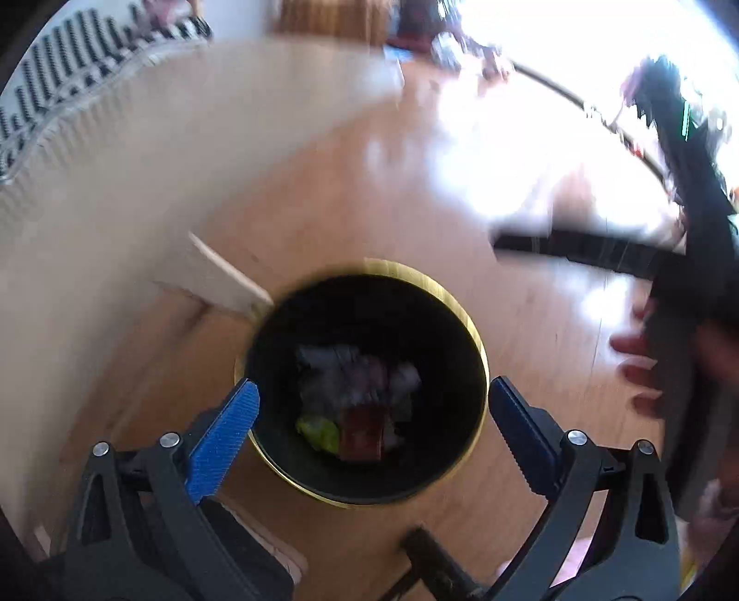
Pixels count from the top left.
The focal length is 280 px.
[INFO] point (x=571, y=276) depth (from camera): 70.0 cm
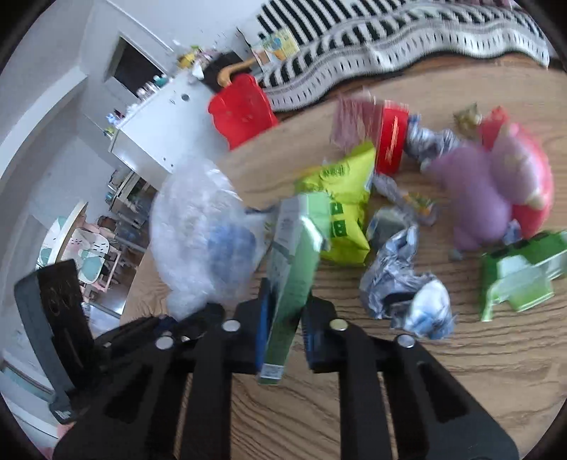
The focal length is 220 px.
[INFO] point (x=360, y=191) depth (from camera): 14.2 cm
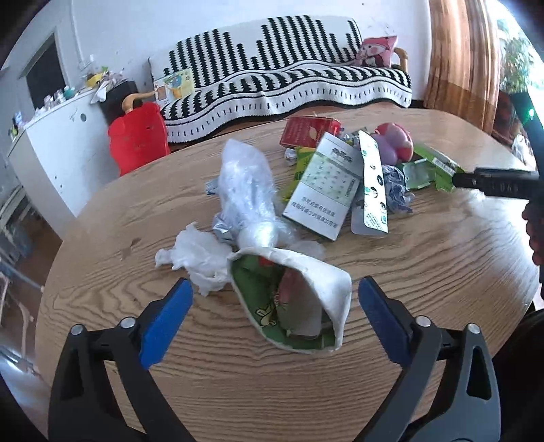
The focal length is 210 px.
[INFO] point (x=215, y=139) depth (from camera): 44.2 cm
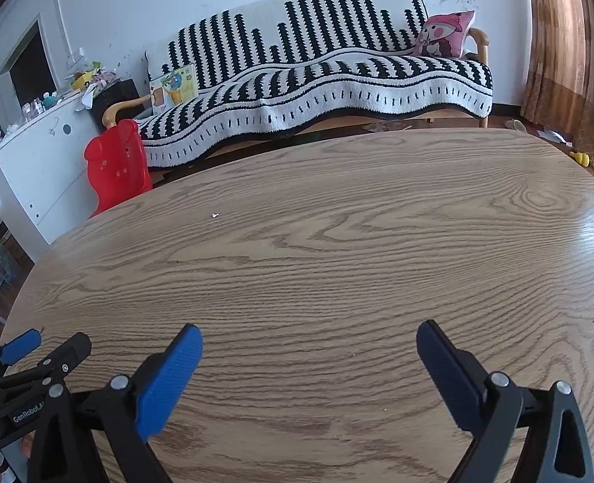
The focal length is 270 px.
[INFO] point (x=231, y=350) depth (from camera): 17.4 cm
